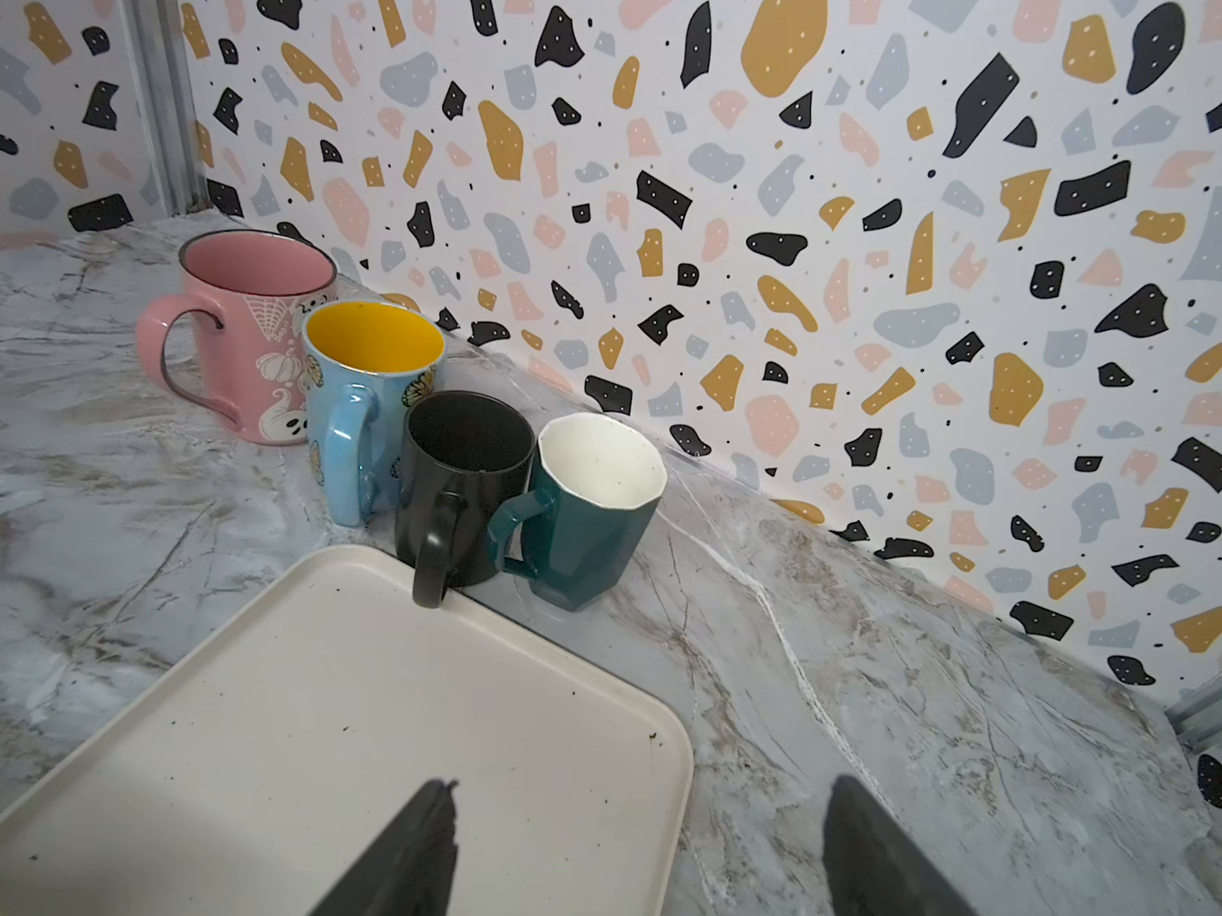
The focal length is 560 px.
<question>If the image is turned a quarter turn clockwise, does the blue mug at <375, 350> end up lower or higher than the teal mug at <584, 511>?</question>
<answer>higher</answer>
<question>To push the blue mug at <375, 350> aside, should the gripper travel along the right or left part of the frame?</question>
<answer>left</answer>
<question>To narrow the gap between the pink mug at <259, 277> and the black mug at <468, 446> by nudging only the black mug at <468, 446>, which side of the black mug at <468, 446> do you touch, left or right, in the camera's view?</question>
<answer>right</answer>
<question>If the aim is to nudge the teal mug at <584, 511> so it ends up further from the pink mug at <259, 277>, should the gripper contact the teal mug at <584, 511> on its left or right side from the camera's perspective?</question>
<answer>left</answer>
